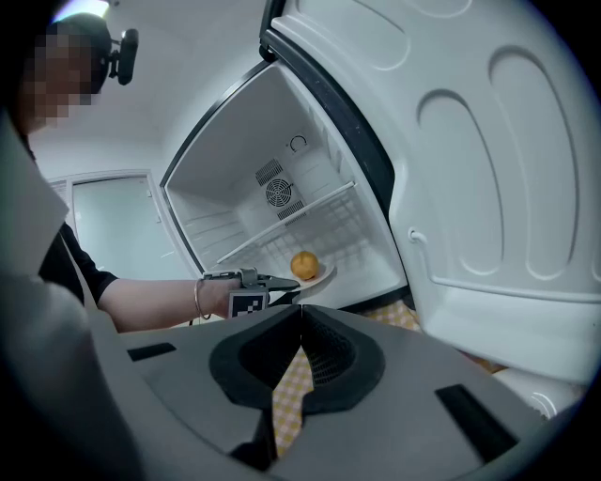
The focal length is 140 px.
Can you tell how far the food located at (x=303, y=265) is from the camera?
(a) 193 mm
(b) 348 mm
(b) 348 mm
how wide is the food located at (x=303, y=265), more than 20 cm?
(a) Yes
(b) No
(b) No
